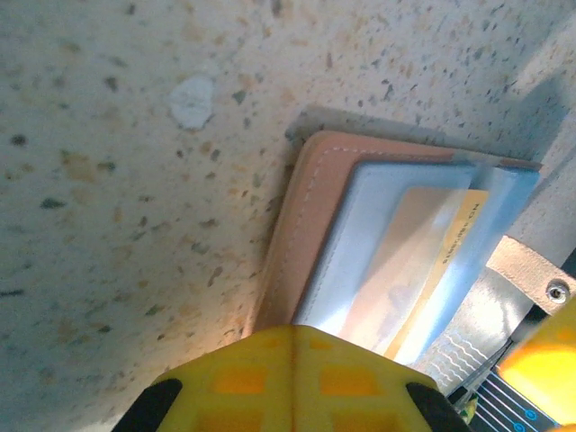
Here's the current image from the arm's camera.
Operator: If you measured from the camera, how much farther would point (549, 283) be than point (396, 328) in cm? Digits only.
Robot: 3.7
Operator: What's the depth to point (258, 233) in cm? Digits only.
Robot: 7.6
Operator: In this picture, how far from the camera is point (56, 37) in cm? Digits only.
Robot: 3.9
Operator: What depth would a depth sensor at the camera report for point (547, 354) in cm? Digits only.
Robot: 9.8
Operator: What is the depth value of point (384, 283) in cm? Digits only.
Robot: 10.9
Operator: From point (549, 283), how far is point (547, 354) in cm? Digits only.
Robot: 9.0
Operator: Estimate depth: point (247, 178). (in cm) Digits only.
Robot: 6.7
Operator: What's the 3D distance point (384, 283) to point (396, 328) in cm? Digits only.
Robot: 3.4
